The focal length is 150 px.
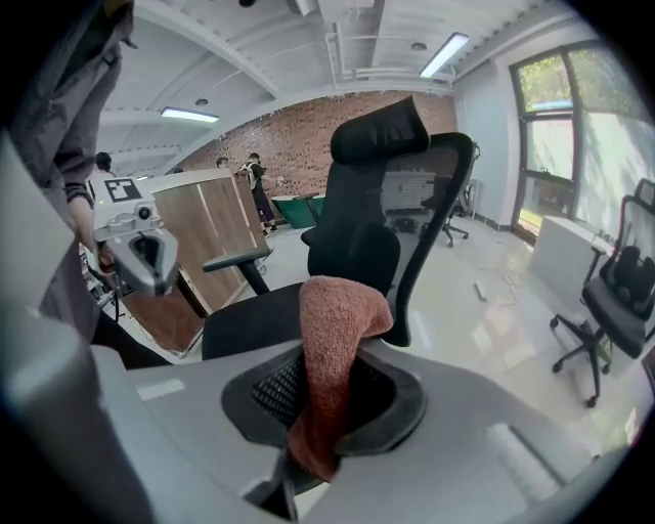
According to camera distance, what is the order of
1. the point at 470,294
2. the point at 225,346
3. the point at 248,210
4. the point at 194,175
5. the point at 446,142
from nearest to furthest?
the point at 446,142 → the point at 225,346 → the point at 194,175 → the point at 470,294 → the point at 248,210

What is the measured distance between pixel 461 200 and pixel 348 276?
5.710ft

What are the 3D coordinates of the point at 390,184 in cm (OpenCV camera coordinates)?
(16.8, -21.2, 38.2)

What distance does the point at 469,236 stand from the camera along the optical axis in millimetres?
1676

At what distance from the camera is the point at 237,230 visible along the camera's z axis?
116.8cm

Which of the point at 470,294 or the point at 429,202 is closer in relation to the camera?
the point at 429,202

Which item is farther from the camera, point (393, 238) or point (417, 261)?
point (393, 238)

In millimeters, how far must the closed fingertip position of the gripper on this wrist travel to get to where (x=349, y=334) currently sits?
39

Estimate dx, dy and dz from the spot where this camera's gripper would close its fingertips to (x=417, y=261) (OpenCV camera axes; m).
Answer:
(0.198, -0.054, 0.202)

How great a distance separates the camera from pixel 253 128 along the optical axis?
2.522 meters

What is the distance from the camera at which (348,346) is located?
0.073m

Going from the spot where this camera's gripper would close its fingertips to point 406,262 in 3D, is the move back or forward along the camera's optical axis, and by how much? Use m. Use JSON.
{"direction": "forward", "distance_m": 0.233}

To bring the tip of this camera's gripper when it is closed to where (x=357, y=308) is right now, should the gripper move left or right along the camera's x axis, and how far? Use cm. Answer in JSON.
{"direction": "right", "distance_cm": 2.3}

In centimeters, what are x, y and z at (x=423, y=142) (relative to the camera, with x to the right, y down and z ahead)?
(21.6, -27.4, 26.9)

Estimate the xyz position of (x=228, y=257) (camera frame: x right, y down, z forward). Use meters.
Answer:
(-0.357, -0.016, 0.491)

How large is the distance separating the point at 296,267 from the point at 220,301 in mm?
849

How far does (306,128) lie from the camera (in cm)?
249.9

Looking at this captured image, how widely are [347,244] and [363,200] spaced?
0.147 metres

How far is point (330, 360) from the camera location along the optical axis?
0.068 meters

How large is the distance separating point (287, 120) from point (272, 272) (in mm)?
3135

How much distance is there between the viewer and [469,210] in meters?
1.361

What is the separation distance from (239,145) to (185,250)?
3465mm

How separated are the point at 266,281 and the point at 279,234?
1.483m

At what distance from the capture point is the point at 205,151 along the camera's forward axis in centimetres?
276.2

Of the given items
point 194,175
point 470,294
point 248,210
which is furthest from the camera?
point 248,210

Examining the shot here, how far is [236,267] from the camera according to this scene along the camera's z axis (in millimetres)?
1142

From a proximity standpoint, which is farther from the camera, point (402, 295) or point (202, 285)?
point (202, 285)
